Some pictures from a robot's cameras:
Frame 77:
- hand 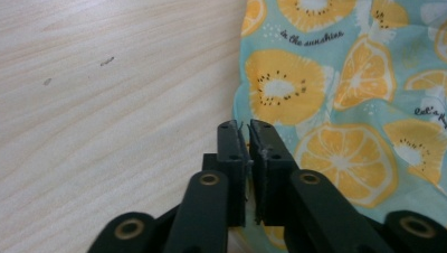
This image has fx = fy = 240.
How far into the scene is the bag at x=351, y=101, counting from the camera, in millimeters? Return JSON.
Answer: {"answer_mm": 150}
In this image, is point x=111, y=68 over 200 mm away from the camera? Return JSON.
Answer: {"answer": false}
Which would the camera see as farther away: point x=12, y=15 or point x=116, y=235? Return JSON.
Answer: {"answer": "point x=12, y=15"}
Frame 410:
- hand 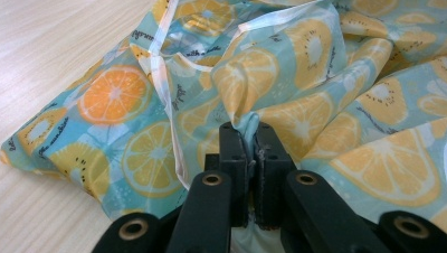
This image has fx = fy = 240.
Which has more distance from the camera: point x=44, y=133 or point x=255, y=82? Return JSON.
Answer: {"answer": "point x=44, y=133"}
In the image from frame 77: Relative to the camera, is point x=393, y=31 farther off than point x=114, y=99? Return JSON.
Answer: {"answer": true}
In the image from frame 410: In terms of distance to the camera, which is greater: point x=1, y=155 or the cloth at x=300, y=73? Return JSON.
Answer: {"answer": "point x=1, y=155"}
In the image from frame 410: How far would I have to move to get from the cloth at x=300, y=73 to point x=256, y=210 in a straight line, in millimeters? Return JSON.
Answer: {"answer_mm": 94}
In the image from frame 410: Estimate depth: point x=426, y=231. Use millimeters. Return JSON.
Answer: {"answer_mm": 53}
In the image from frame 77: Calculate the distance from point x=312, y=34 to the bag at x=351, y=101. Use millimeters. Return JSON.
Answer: {"answer_mm": 51}
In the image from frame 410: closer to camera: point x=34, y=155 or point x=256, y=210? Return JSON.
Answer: {"answer": "point x=256, y=210"}
